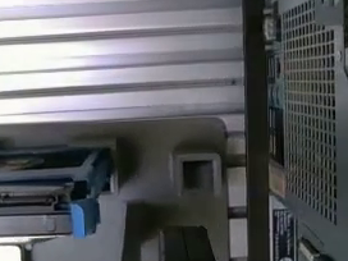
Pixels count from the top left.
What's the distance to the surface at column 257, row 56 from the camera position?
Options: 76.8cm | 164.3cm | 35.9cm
35.9cm
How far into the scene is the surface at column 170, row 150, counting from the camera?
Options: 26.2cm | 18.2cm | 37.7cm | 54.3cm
37.7cm
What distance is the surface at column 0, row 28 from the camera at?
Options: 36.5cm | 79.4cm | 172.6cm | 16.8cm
36.5cm
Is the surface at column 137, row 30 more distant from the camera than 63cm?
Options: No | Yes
No
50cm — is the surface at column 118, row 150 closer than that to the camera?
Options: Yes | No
Yes
